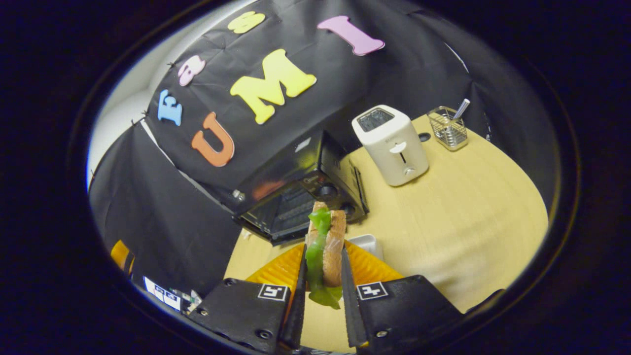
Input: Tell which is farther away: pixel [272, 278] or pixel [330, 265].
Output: pixel [330, 265]
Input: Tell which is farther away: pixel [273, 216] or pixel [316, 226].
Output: pixel [273, 216]
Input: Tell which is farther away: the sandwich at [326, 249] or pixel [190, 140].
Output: pixel [190, 140]
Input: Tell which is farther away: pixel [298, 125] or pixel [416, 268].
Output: pixel [298, 125]
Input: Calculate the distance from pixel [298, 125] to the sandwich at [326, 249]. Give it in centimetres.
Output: 61.7 cm
